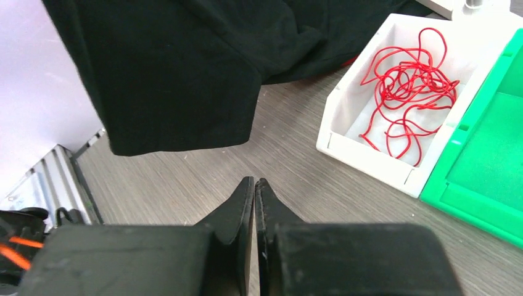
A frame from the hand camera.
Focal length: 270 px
Prompt: Which way should the black garment located at (177,58) slide to get closer to the centre of the photo, left or right?
Response: right

Prompt: Which side of the white bin located at (476,45) do I nudge, right or left, so it ends up farther from the middle of the image?
Response: left

